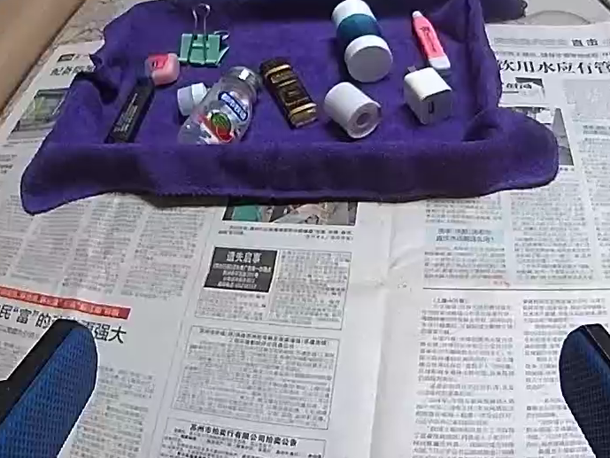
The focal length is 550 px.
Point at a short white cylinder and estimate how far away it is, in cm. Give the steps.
Location: (350, 106)
Edge pixels: (329, 89), (375, 129)
Apparent span = √((375 - 329)² + (129 - 89)²) = 61 px
Physical span ≈ 4.3 cm
Depth = focal length × physical span / apparent span = 550 × 4.3 / 61 = 38.8 cm
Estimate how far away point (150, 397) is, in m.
0.28
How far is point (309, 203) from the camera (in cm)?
36.0
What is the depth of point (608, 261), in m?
0.30
